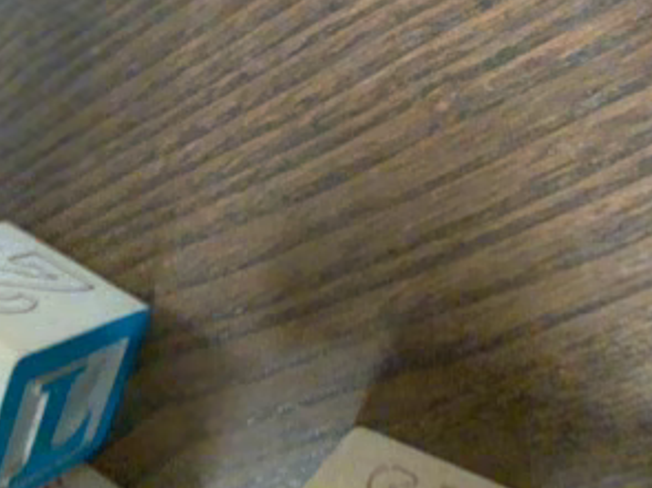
Q1. Looking at this photo, what's the depth of the surface at x=259, y=14? (in m)
A1. 0.108 meters

Q2. Estimate the distance from the camera to the surface at x=98, y=160. (in m)
A2. 0.122 meters

Q3. the depth at the surface at x=51, y=149? (in m)
A3. 0.125 meters

Q4. distance from camera to the surface at x=60, y=93? (in m)
A4. 0.122 meters

Q5. How far is the surface at x=58, y=60 from me, looking through this camera? (in m)
A5. 0.122 meters

Q6. distance from camera to the surface at x=217, y=96? (in m)
A6. 0.112 meters

Q7. Estimate the real-world distance between the surface at x=217, y=96 and the surface at x=374, y=440. (in m)
A7. 0.057 meters

Q8. Please verify whether the lens is less than 0.05 meters from the surface at x=374, y=440. Return a boolean.
A8. false

